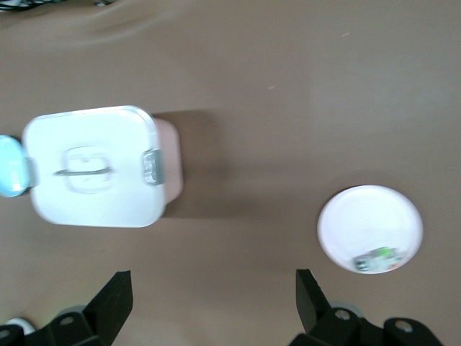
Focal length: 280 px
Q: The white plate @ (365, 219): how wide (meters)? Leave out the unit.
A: 0.196
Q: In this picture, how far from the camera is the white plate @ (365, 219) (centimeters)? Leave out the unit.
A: 56.3
